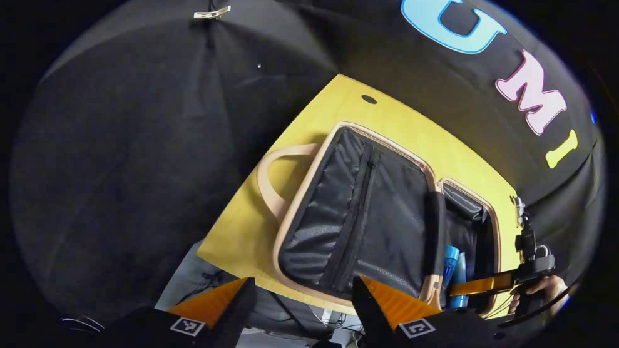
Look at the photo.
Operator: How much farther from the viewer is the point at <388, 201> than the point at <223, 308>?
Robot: 9.5 inches
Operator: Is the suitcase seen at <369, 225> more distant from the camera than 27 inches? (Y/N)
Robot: N
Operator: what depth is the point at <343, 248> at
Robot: 9.8 inches
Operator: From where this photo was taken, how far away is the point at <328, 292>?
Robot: 8.0 inches
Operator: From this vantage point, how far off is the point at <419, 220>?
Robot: 12.2 inches
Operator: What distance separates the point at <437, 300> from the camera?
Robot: 7.9 inches
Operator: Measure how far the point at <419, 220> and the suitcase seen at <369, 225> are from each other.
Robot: 4.3 inches
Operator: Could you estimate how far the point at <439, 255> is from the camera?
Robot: 9.9 inches
